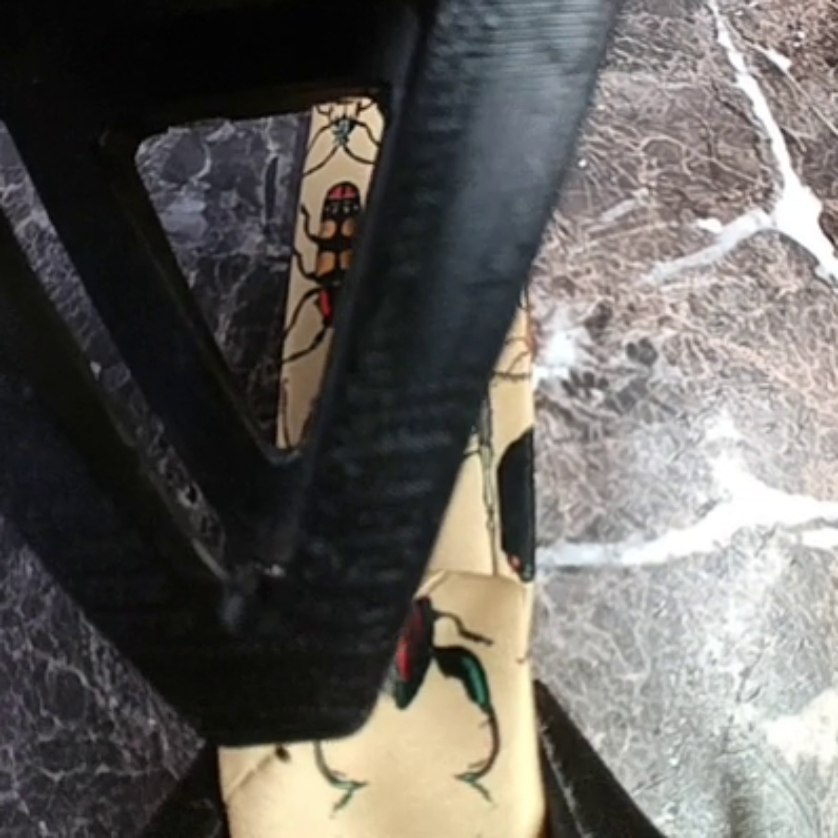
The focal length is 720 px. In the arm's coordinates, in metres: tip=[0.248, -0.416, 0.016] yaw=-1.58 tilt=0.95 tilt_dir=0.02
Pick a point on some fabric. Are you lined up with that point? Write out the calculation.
Fabric: pixel (445, 759)
Spot straight below the gripper: (395, 718)
Offset right in the image ≈ 0.006 m
Offset up in the image ≈ -0.005 m
Image right, in the arm's axes = (cos(yaw), sin(yaw)) = (cos(-1.58), sin(-1.58)) = (-0.009, -1.000)
Image up, in the arm's axes = (-sin(yaw), cos(yaw)) = (1.000, -0.009)
Move = offset right * image right + offset up * image up = 0.006 * (-0.009, -1.000) + (-0.005) * (1.000, -0.009) = (-0.005, -0.006) m
Goal = tip + move = (0.248, -0.416) + (-0.005, -0.006) = (0.243, -0.422) m
Length of the move = sqrt((-0.005)^2 + (-0.006)^2) = 0.008 m
Lined up (within 0.02 m)? 0.008 < 0.02, so yes
